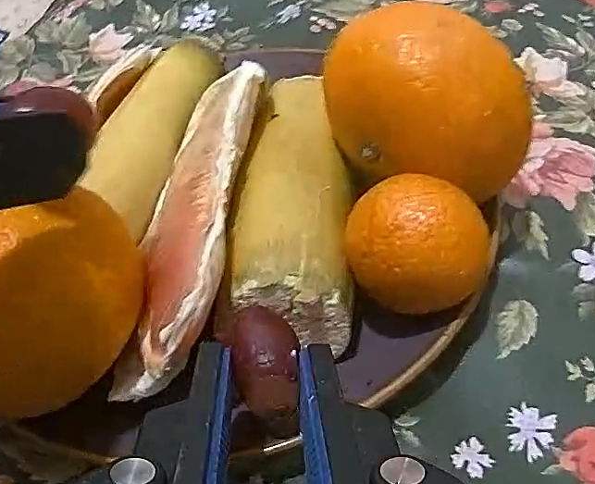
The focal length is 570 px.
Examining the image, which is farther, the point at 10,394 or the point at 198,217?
the point at 198,217

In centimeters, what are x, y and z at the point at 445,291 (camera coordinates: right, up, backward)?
(3.6, -1.2, -13.6)

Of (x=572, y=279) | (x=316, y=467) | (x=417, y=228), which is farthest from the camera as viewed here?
(x=572, y=279)

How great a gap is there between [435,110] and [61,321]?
10.3 cm

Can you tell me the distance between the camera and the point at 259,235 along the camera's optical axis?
0.14 metres

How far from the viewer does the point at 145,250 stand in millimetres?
154

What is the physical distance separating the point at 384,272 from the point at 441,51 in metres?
0.06

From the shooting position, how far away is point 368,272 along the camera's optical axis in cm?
14.2

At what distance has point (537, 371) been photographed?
0.15 m

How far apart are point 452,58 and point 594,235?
0.08 metres

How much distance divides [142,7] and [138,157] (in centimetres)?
21.5

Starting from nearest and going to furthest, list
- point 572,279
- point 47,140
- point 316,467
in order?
1. point 316,467
2. point 47,140
3. point 572,279

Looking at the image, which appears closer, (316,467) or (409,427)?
(316,467)

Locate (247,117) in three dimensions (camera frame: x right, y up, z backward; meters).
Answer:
(-0.015, 0.038, -0.171)

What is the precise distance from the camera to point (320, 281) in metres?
0.14

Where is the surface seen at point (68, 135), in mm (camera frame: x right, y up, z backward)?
(-46, 22, -108)

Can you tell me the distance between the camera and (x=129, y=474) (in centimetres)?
7.6

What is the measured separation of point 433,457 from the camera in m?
0.13

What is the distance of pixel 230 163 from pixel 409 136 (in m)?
0.05

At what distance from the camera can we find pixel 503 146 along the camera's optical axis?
141 millimetres

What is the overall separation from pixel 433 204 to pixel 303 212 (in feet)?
0.12

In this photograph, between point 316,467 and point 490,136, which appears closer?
point 316,467

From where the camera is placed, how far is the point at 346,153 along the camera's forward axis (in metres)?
0.17
